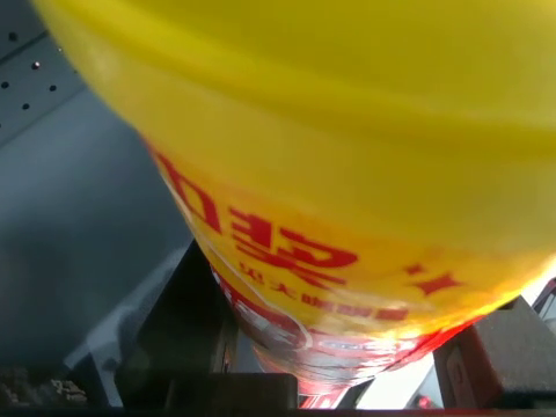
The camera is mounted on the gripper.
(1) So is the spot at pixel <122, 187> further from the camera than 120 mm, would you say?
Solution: yes
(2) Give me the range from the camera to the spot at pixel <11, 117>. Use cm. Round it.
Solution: 30
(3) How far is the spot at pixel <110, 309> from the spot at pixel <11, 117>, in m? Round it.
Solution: 0.17
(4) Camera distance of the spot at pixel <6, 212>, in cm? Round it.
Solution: 28
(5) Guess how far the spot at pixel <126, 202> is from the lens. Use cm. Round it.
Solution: 29
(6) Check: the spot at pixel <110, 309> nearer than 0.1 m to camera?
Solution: no
